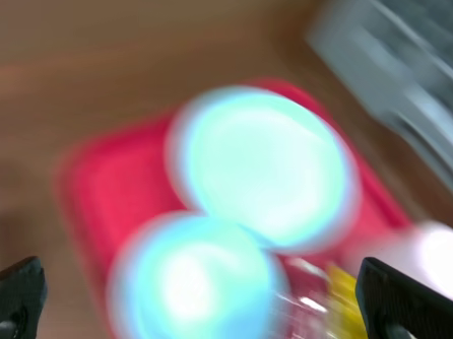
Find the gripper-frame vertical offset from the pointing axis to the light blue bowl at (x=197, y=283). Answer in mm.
Move 152 millimeters down.
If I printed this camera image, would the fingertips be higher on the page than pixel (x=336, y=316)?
Yes.
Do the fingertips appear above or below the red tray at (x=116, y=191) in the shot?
In the shot, the fingertips are below the red tray at (x=116, y=191).
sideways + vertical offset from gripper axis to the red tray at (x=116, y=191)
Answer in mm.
Shift 85 millimeters to the left and 98 millimeters down.
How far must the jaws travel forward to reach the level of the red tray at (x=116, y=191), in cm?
The red tray at (x=116, y=191): 20.2 centimeters.
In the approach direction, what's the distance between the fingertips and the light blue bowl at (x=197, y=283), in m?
0.138 meters in the pointing direction.
